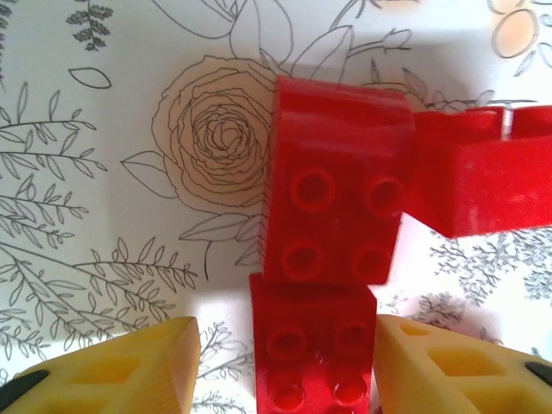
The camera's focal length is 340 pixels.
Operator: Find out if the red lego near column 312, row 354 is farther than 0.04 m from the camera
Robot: yes
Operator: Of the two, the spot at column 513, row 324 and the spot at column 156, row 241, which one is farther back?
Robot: the spot at column 513, row 324
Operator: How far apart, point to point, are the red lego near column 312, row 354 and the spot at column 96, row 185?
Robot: 0.071 m
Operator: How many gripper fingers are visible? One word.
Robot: Two
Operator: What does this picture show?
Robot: Red toy building bricks lie on a white surface printed with flowers and leaves, with yellow gripper fingers at the bottom edge.
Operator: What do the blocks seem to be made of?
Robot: Hard, shiny plastic
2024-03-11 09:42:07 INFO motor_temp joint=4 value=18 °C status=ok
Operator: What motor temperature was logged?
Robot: The logged motor temperature was 18 °C.
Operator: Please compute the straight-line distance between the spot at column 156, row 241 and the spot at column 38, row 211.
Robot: 0.031 m
